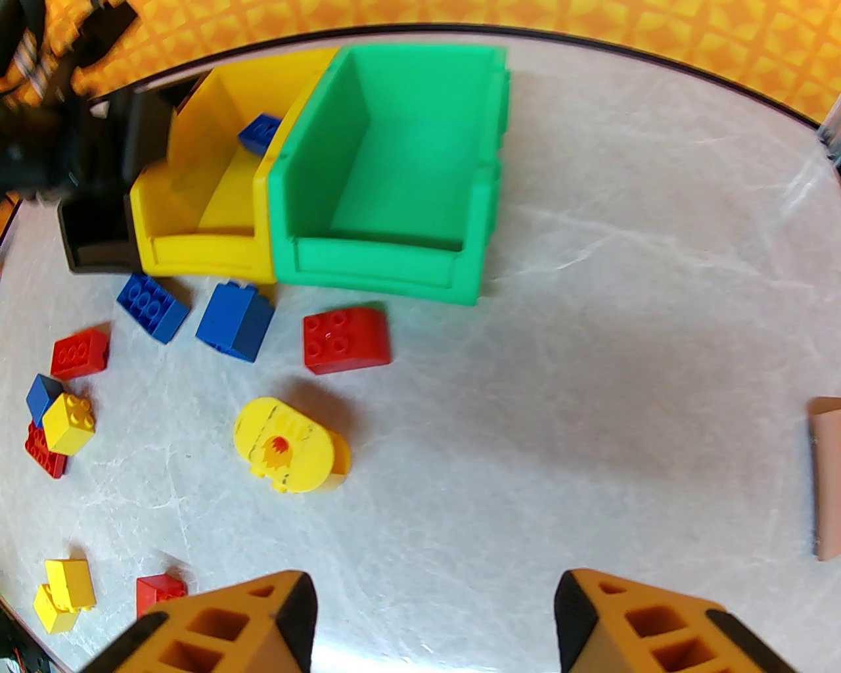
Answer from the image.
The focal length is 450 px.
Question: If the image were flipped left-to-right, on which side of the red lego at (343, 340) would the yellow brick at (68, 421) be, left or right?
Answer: right

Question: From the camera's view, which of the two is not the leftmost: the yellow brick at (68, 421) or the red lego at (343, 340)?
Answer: the red lego

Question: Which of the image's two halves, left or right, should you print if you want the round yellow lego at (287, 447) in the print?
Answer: left

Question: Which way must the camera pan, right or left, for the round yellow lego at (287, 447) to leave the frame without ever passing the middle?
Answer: right

